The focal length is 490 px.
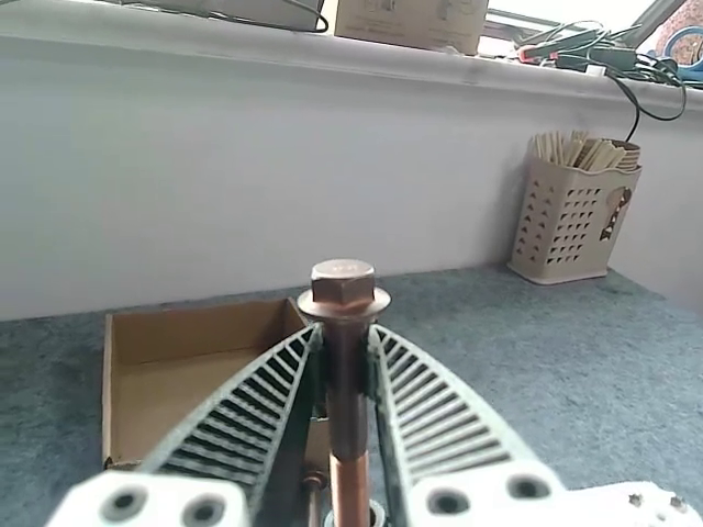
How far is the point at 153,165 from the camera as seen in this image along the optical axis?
444 mm

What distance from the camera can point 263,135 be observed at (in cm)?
47.7

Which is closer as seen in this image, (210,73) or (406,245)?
(210,73)

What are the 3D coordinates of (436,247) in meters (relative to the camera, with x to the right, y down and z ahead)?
(0.109, -0.020, 0.641)

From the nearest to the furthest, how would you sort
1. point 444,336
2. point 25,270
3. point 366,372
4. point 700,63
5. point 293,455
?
point 293,455
point 366,372
point 25,270
point 444,336
point 700,63

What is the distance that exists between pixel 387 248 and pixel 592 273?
1.029ft

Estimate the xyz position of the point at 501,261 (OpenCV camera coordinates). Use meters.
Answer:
(0.213, -0.001, 0.711)

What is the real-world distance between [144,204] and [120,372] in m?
0.153

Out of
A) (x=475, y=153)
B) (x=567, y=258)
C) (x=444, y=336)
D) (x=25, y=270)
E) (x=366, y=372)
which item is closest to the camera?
(x=366, y=372)

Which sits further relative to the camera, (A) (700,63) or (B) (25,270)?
(A) (700,63)

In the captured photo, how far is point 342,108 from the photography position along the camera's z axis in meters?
0.502

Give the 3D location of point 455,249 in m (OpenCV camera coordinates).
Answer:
(0.137, -0.017, 0.658)

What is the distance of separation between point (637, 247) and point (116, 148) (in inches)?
30.66

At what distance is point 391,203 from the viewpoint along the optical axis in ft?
1.901

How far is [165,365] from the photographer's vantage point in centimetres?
41.1

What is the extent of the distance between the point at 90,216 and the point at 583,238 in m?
0.579

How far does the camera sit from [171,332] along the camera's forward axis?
405 mm

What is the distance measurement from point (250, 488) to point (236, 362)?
35.6 centimetres

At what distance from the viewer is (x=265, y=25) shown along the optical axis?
1.385 ft

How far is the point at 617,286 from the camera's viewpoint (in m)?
0.702

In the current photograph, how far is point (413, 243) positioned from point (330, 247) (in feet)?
0.380

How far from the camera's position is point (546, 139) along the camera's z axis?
0.636 m

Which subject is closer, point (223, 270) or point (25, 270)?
point (25, 270)
